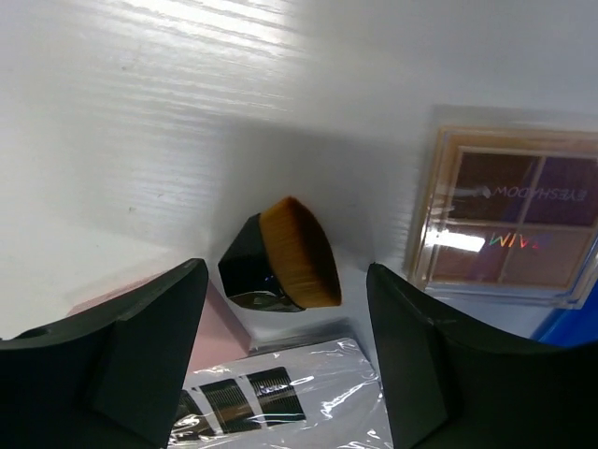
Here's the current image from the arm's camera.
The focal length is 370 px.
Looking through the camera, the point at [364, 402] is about 19.3 cm away.
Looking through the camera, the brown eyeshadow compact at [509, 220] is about 13.1 cm away.
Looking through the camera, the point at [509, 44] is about 11.0 cm away.
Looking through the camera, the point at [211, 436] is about 21.7 cm away.
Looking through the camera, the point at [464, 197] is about 12.8 cm away.
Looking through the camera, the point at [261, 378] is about 18.8 cm away.
